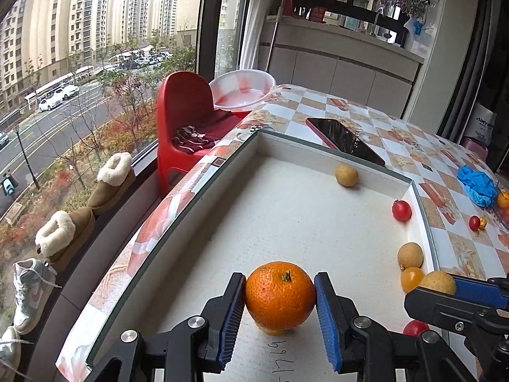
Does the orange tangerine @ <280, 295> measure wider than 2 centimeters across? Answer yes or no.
Yes.
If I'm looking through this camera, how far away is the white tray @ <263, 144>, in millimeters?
275 millimeters.
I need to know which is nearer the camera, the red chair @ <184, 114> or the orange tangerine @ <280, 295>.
The orange tangerine.
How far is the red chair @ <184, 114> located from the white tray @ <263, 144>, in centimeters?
69.5 centimeters.
